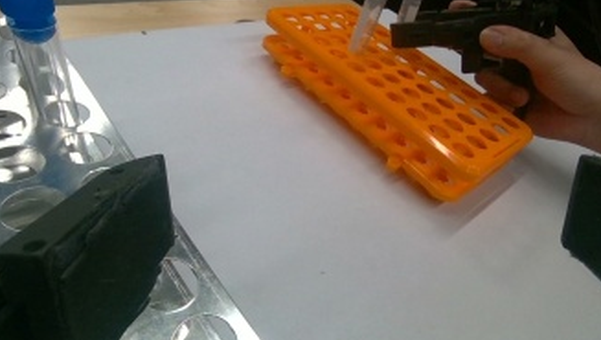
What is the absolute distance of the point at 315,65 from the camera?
37.0cm

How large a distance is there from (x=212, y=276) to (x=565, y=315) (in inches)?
9.74

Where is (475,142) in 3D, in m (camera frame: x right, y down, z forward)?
(0.136, -0.021, 0.301)

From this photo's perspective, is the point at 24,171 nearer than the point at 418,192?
Yes

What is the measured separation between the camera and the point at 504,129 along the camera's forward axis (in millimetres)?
326

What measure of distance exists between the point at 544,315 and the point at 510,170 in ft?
0.517

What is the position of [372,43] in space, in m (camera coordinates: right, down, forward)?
(0.070, -0.123, 0.380)

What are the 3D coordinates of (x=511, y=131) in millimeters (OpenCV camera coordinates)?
(177, -32, 323)

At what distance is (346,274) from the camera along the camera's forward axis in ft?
0.786

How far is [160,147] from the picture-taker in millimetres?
276

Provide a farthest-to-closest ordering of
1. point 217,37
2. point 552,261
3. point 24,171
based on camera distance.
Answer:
point 217,37
point 552,261
point 24,171

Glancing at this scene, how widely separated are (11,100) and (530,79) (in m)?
0.375

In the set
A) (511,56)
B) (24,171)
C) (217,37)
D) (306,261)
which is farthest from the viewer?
(217,37)

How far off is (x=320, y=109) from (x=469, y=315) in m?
0.207

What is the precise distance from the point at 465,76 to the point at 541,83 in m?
0.163

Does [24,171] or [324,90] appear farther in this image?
[324,90]

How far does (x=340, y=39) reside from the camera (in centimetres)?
37.1

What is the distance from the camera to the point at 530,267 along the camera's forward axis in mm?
281

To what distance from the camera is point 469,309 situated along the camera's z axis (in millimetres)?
242

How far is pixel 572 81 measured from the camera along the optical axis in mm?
315

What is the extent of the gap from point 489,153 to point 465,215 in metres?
0.053

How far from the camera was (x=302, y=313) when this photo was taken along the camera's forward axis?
0.704 feet

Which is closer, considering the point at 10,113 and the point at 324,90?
the point at 10,113
